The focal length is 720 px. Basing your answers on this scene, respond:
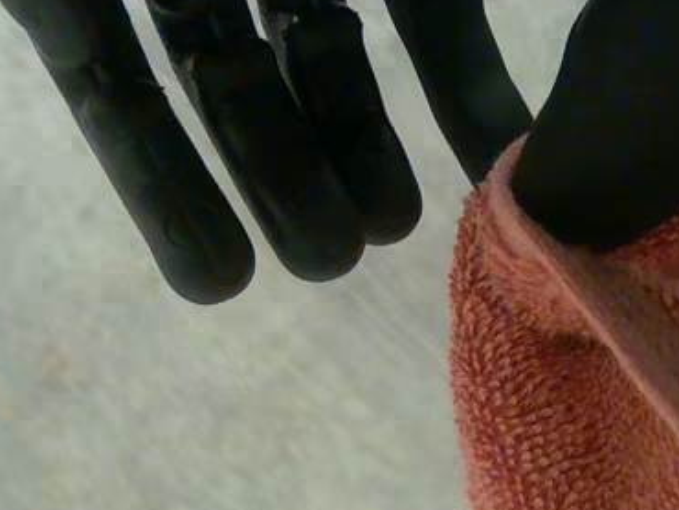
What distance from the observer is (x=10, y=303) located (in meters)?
0.67

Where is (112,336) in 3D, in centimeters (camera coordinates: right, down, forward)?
(-20.6, 7.6, 67.6)

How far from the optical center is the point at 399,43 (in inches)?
29.64

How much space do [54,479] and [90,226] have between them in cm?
23.0

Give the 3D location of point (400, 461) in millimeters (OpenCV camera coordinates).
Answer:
(60, 201, 690)

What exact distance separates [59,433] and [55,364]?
0.204ft

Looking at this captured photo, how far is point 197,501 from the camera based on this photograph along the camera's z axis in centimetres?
66.2

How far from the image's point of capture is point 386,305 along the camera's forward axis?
711 mm

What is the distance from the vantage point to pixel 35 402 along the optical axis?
2.163 feet

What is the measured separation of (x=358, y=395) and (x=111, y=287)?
9.95 inches

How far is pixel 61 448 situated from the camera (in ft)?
2.15

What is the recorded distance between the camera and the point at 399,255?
72.0 centimetres

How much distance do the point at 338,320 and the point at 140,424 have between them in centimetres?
20.6

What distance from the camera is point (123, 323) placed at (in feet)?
2.23

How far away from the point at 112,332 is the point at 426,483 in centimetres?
32.9

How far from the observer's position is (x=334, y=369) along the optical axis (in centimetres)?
69.6

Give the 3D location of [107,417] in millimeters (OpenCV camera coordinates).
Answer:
(-209, 148, 665)

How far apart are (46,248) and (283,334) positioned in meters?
0.23
